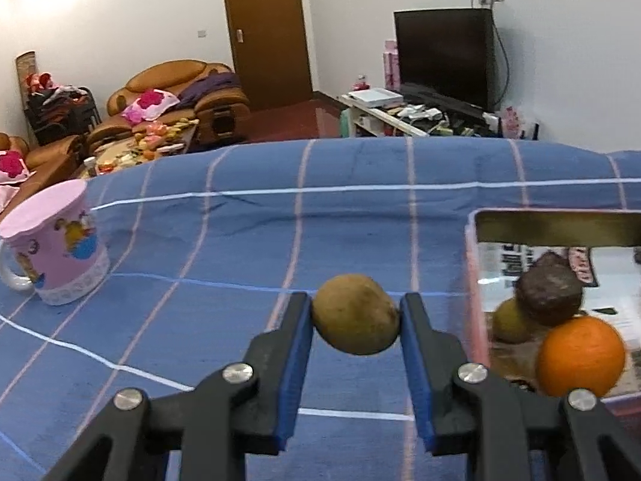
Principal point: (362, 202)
Camera-frame coordinates of the pink mug (x forward, y right, z down), in centimetres?
23.0, -24.7, 2.9

